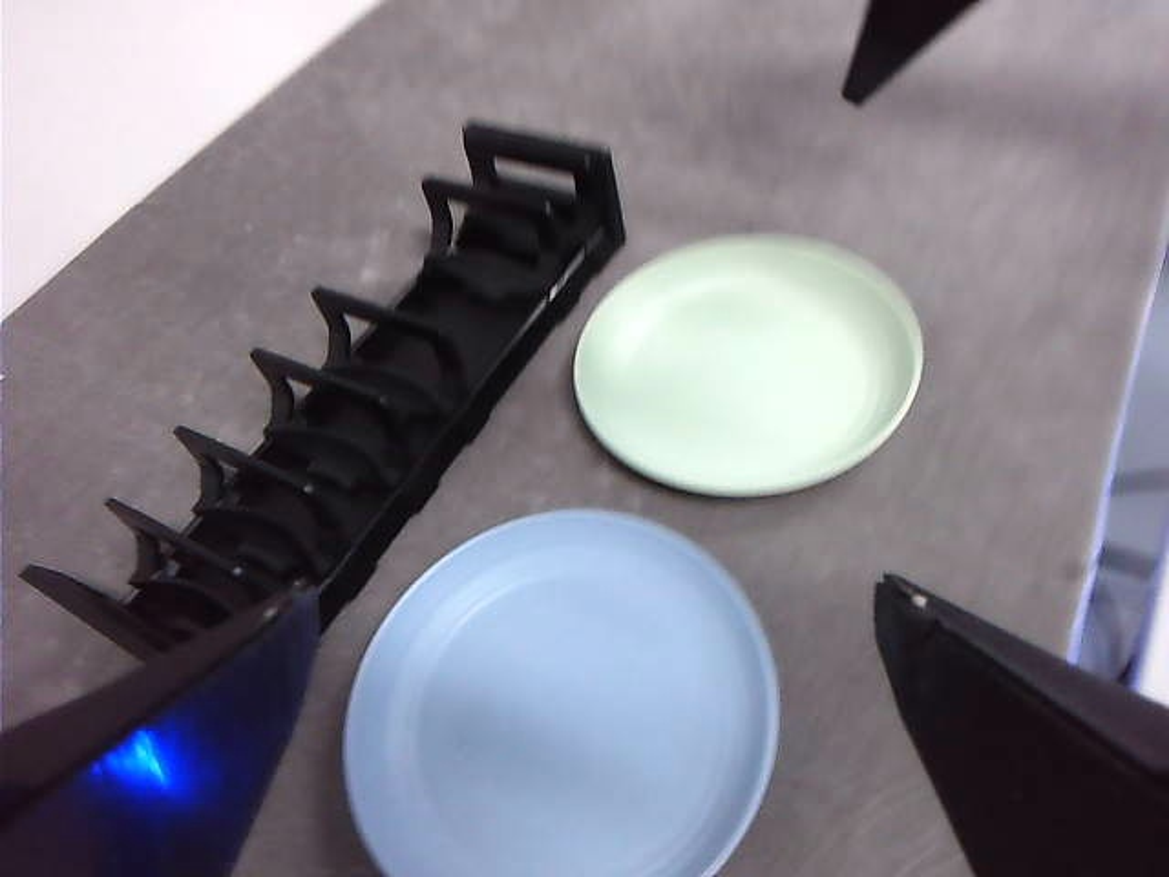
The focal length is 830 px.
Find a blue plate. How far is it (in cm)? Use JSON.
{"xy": [567, 695], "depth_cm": 40.7}
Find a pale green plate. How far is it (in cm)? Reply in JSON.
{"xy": [749, 366], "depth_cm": 51.1}
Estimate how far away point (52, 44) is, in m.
0.649
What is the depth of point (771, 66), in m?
0.706
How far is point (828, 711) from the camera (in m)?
0.382
